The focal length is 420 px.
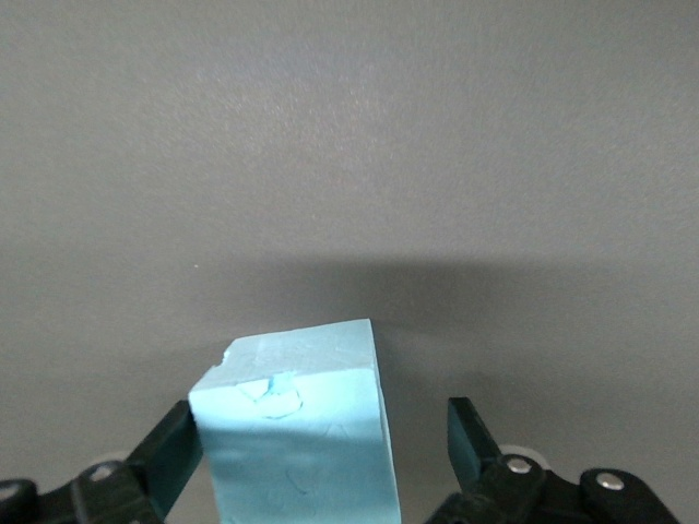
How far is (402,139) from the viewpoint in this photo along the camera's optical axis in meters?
0.17

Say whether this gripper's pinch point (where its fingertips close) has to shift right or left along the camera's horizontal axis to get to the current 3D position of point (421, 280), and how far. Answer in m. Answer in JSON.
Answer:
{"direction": "right", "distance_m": 0.040}

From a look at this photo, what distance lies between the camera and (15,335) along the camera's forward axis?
0.19 m

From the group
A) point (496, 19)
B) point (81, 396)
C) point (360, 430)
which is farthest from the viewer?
point (81, 396)

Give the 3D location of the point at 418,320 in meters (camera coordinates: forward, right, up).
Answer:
(0.185, 0.029, -0.023)

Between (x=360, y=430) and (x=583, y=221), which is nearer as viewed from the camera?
(x=360, y=430)

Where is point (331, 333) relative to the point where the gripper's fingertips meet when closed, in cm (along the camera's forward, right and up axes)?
(0.8, 0.2, 3.5)

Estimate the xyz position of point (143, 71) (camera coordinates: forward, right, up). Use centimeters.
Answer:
(17.2, -8.6, 8.0)

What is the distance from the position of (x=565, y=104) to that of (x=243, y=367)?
16.3 centimetres

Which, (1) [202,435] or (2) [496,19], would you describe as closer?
(1) [202,435]

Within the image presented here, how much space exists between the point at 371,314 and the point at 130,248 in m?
0.11

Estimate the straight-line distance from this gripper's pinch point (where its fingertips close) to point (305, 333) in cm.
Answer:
3.8

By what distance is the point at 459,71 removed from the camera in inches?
6.70

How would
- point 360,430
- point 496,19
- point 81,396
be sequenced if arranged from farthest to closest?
point 81,396, point 496,19, point 360,430

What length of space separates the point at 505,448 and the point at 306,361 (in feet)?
0.33

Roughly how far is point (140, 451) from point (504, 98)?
17.9cm

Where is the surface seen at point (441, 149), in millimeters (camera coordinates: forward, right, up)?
(175, 37, 49)

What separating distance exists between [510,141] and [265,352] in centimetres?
13.0

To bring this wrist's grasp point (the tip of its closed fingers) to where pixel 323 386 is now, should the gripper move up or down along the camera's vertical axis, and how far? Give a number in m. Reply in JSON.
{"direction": "up", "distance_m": 0.025}

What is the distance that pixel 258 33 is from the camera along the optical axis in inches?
6.65

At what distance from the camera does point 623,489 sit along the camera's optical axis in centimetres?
9.3

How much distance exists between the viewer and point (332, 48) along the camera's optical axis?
170 mm

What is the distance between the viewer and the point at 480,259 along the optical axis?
0.18 meters

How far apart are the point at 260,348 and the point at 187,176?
7.9 centimetres

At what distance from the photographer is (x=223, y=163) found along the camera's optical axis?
176mm

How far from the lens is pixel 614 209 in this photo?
177 mm
